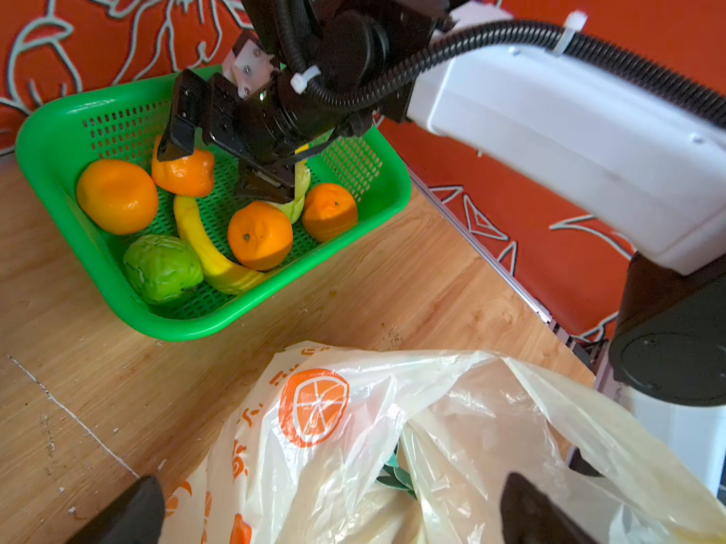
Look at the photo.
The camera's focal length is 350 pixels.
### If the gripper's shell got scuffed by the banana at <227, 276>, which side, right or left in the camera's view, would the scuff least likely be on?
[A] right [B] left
[A] right

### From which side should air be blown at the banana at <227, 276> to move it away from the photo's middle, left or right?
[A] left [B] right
[B] right

